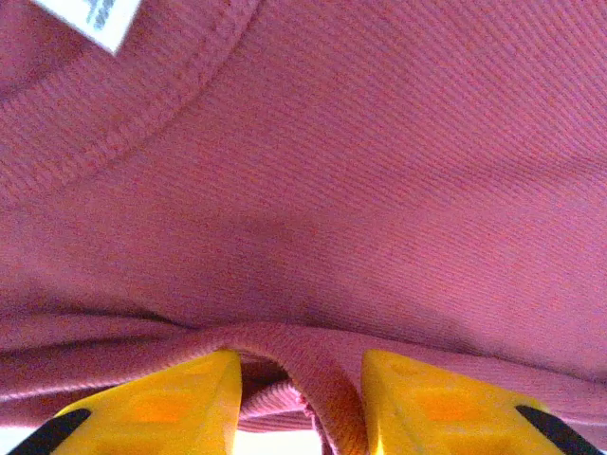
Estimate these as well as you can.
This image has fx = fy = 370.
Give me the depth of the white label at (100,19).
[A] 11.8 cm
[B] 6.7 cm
[B]
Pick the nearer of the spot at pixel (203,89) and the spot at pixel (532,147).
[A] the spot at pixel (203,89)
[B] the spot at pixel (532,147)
[A]
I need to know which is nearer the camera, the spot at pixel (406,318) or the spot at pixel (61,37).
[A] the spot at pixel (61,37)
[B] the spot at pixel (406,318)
[A]
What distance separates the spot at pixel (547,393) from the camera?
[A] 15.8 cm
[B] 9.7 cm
[A]
